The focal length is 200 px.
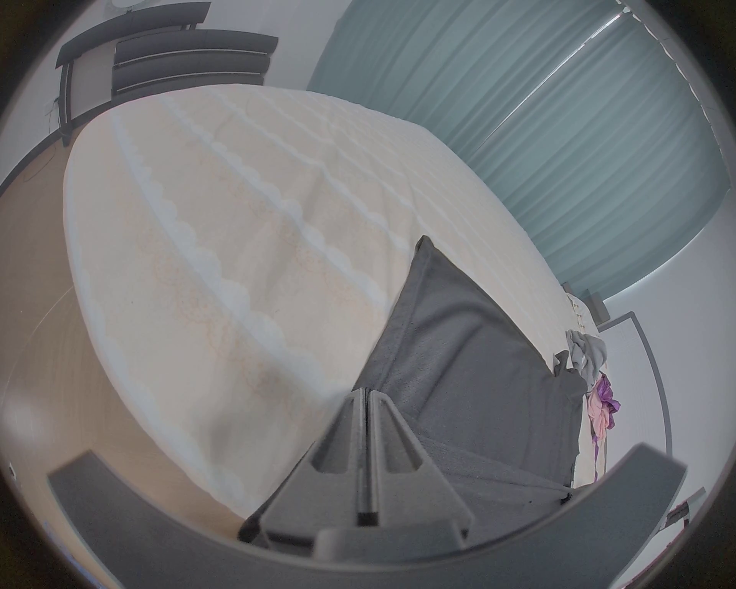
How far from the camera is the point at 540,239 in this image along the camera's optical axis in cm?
121.8

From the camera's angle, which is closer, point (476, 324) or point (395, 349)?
point (395, 349)

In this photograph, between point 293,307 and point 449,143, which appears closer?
point 293,307

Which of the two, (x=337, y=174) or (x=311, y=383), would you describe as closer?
(x=311, y=383)

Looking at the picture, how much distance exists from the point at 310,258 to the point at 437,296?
0.401ft

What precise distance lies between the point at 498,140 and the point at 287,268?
167.0 cm

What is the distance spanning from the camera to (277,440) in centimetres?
8.2

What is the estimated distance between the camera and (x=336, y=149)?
0.793 feet

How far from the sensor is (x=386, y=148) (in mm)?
349

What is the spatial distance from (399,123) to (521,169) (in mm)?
1032

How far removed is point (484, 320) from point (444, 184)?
36.5cm

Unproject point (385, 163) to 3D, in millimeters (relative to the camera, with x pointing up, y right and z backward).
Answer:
(221, 29, -299)

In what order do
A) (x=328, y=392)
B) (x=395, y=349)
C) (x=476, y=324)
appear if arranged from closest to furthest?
(x=328, y=392) → (x=395, y=349) → (x=476, y=324)

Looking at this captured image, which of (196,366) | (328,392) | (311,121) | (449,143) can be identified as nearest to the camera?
(196,366)

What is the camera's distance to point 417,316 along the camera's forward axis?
16.2 cm

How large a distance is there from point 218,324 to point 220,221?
0.07 m

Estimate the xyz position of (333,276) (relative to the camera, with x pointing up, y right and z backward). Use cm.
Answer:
(1.3, -2.5, -14.4)

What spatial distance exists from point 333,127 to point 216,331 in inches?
14.61

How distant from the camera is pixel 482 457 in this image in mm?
123

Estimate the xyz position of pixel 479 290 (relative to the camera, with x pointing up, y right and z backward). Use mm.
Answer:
(5, 147, -241)

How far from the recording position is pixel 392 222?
0.22 metres

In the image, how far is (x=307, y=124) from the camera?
24.9 centimetres

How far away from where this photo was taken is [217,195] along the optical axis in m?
0.12
